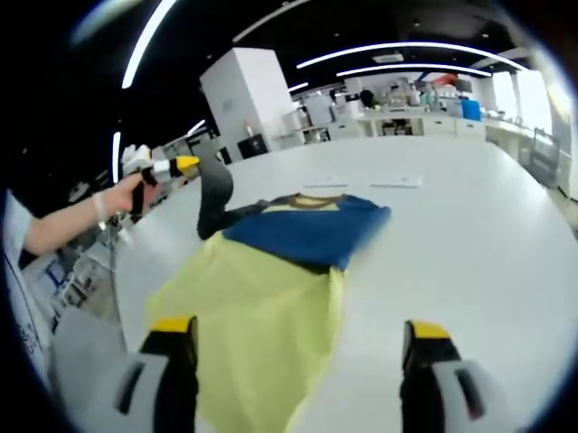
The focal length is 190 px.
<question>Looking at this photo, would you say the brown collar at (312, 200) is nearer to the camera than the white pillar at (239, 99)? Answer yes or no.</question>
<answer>yes</answer>
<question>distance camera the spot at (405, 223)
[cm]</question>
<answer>25.9cm</answer>
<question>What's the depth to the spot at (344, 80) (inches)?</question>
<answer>175.5in</answer>
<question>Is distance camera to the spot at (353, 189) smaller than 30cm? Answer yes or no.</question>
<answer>no</answer>
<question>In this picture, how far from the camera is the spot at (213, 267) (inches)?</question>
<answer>12.2in</answer>
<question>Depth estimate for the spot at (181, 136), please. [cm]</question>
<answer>433.3cm</answer>
